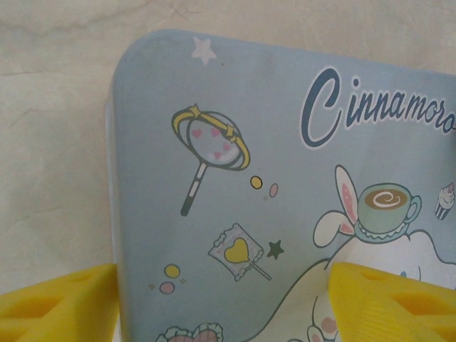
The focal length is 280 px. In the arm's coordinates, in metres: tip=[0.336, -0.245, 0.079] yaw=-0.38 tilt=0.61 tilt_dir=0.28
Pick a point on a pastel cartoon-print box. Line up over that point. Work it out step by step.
Pastel cartoon-print box: pixel (268, 164)
Going straight down, the gripper lands at: (226, 277)
Gap right in the image ≈ 0.009 m
Gap up in the image ≈ 0.038 m
Image right, in the arm's axes = (cos(yaw), sin(yaw)) = (cos(-0.38), sin(-0.38)) = (0.929, -0.371)
Image up, in the arm's axes = (-sin(yaw), cos(yaw)) = (0.371, 0.929)
Move = gap right × image right + gap up × image up = 0.009 × (0.929, -0.371) + 0.038 × (0.371, 0.929) = (0.022, 0.032) m
Goal = tip + move = (0.336, -0.245) + (0.022, 0.032) = (0.358, -0.213) m
Distance to move = √(0.022² + 0.032²) = 0.039 m
Lined up already (within 0.02 m)? 0.039 ≥ 0.02, so no
